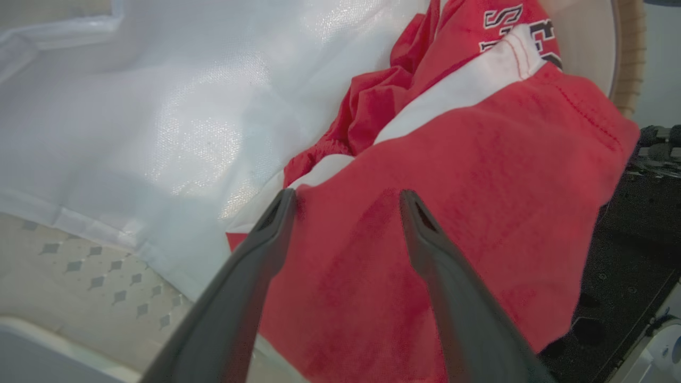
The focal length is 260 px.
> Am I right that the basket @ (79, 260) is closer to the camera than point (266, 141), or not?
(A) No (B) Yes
B
